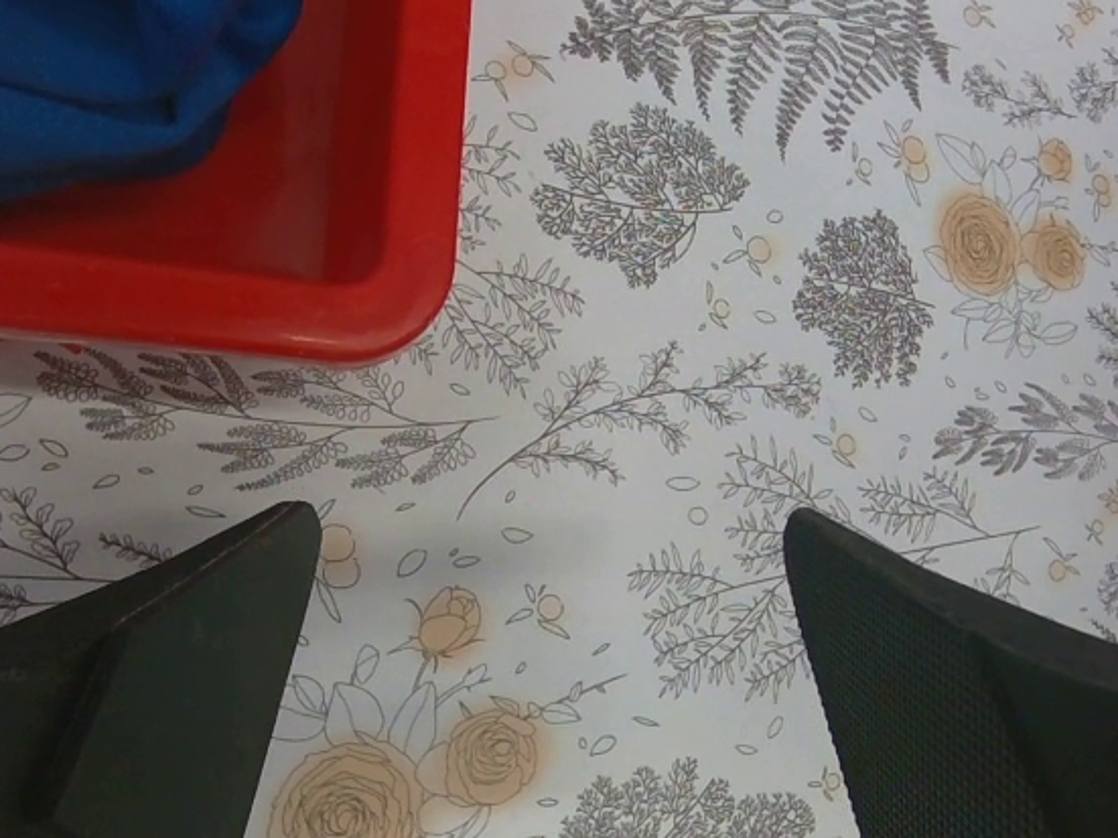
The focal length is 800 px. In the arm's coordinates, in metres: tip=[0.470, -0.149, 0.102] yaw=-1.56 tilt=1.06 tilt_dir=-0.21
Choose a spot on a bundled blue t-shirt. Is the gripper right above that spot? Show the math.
Bundled blue t-shirt: pixel (84, 57)
Spot straight below the gripper: (446, 529)
Gap right in the picture ≈ -0.086 m
Gap up in the picture ≈ 0.083 m
Picture right, in the arm's axes = (cos(yaw), sin(yaw)) = (cos(-1.56), sin(-1.56)) = (0.011, -1.000)
Picture up, in the arm's axes = (-sin(yaw), cos(yaw)) = (1.000, 0.011)
Move = gap right · picture right + gap up · picture up = -0.086 · (0.011, -1.000) + 0.083 · (1.000, 0.011) = (0.082, 0.087) m
Target = tip + move = (0.470, -0.149) + (0.082, 0.087) = (0.552, -0.062) m
Distance to move = √(0.082² + 0.087²) = 0.120 m
Lined up (within 0.02 m)? 0.120 ≥ 0.02, so no
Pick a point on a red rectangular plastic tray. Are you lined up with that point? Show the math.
Red rectangular plastic tray: pixel (305, 244)
Spot straight below the gripper: (446, 529)
Gap right in the picture ≈ -0.042 m
Gap up in the picture ≈ 0.074 m
Picture right, in the arm's axes = (cos(yaw), sin(yaw)) = (cos(-1.56), sin(-1.56)) = (0.011, -1.000)
Picture up, in the arm's axes = (-sin(yaw), cos(yaw)) = (1.000, 0.011)
Move = gap right · picture right + gap up · picture up = -0.042 · (0.011, -1.000) + 0.074 · (1.000, 0.011) = (0.074, 0.043) m
Target = tip + move = (0.470, -0.149) + (0.074, 0.043) = (0.544, -0.106) m
Distance to move = √(0.074² + 0.043²) = 0.086 m
Lined up (within 0.02 m)? 0.086 ≥ 0.02, so no
